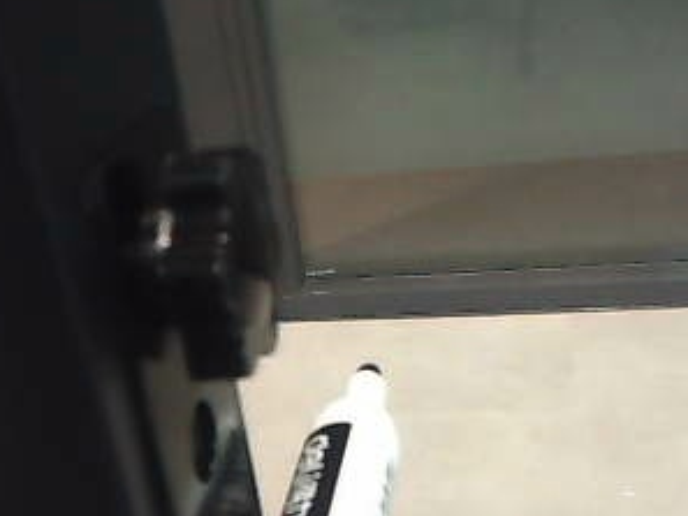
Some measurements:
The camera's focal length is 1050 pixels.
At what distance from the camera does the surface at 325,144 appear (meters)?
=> about 1.73 m
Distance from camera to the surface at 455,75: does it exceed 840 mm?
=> yes
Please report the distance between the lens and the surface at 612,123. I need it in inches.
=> about 66 in
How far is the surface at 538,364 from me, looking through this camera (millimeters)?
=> about 1632 mm
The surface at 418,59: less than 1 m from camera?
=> no
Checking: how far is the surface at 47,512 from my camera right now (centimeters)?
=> about 10 cm
